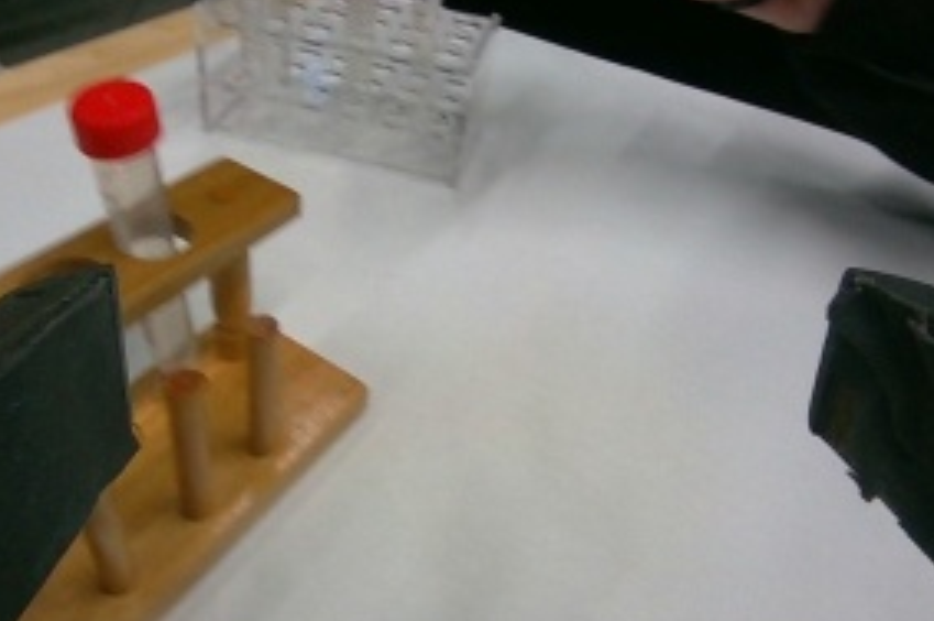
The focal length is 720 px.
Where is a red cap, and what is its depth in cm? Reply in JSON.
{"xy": [113, 110], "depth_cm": 17.2}
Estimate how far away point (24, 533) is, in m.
0.07
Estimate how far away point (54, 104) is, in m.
0.43
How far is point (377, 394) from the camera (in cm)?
28.3
